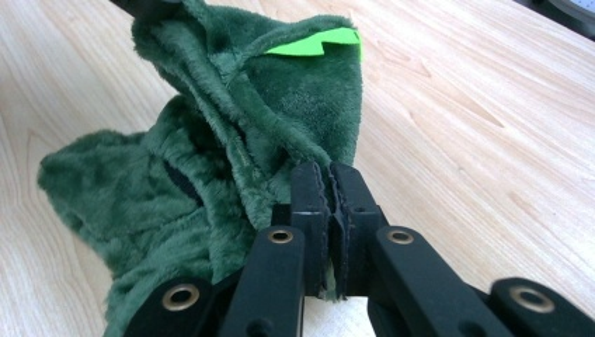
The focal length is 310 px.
If I'm looking through this camera, how far away is the surface at (97, 284)? (Unit: cm)
=> 16.3 cm.
please estimate depth for the surface at (518, 205)
(Unit: cm)
=> 20.5 cm.
Who is nearer to the camera, the surface at (38, 77) or the surface at (247, 153)?
=> The surface at (247, 153).
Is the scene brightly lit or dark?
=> Brightly lit
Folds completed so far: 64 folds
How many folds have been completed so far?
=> So far, 64 folds have been completed.
Give me the difference in range between the surface at (358, 149) and the spiked hood at (309, 91), the first being farther. (Unit: cm)
=> 10.9 cm.
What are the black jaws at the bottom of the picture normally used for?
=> Gripping and holding objects
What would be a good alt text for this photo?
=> A black gripper pinches a fuzzy green piece of fabric above a light wooden surface.
